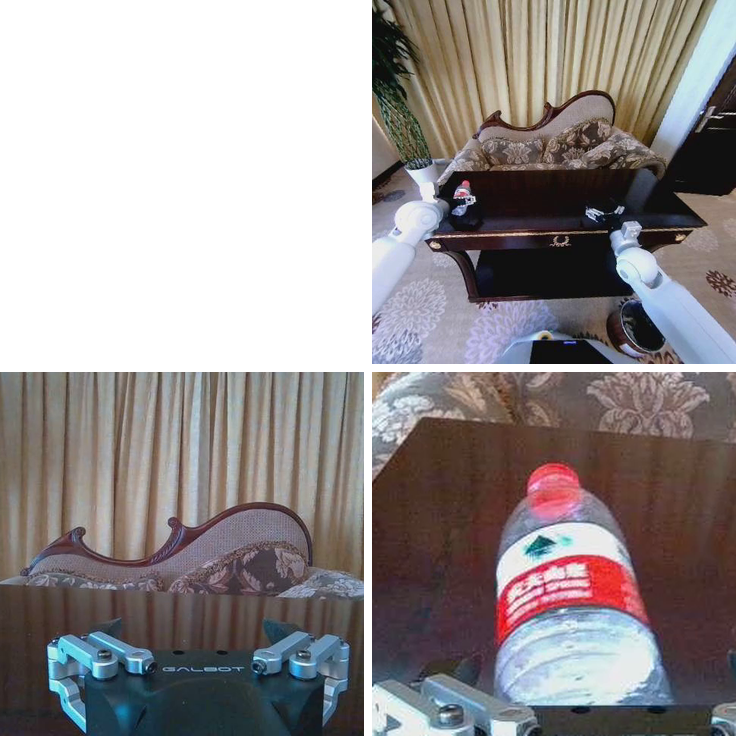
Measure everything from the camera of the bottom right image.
3D distance between the bottle near 565,600 and point 482,403: 110 centimeters
farther from viewpoint the bottle near 565,600 vs point 583,532: Point 583,532
shallower of point 640,397 and point 528,677: Point 528,677
foreground pick, point 724,401 vs point 597,659: Point 597,659
camera depth of point 482,403: 122 centimeters
estimated depth of point 617,482: 40 centimeters
d(point 617,482, point 597,659): 24 centimeters
